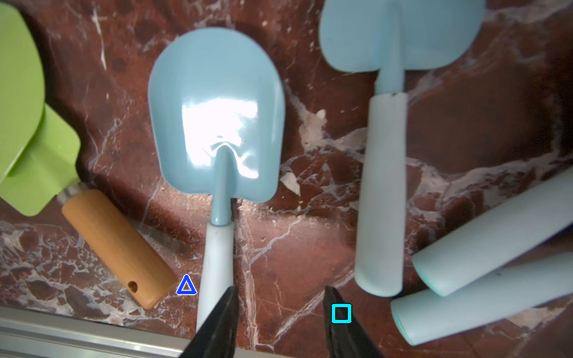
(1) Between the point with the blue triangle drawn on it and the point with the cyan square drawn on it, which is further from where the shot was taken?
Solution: point with the blue triangle drawn on it
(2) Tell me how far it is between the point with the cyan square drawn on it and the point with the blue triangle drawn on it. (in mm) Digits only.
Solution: 134
